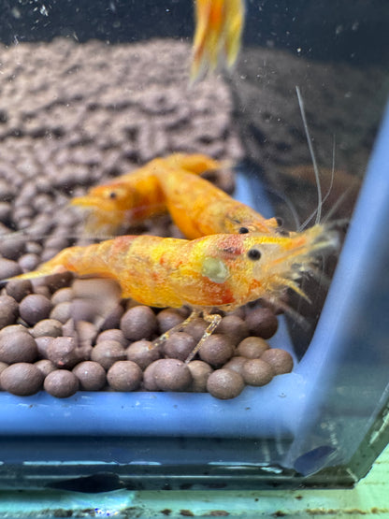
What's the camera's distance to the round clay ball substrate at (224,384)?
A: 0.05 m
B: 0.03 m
A
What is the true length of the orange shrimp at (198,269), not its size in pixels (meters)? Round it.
0.03 m
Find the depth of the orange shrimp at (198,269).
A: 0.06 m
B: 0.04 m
A
